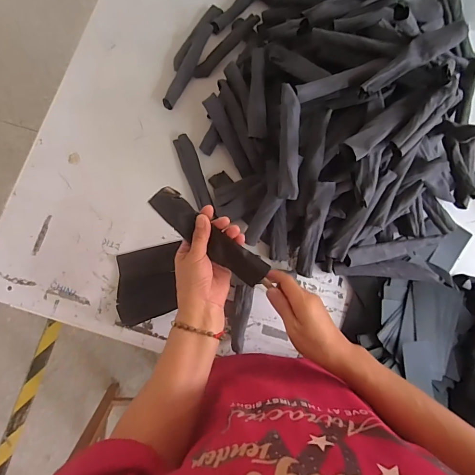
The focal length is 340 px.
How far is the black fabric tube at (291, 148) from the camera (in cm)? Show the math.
Opposite edges: (291, 85), (288, 199)
True size ≈ 18.8 cm
Size in pixels = sqrt((291 - 288)^2 + (199 - 85)^2) = 114 px
Distance = focal length * true size / size in pixels = 340 * 18.8 / 114 = 56.1 cm
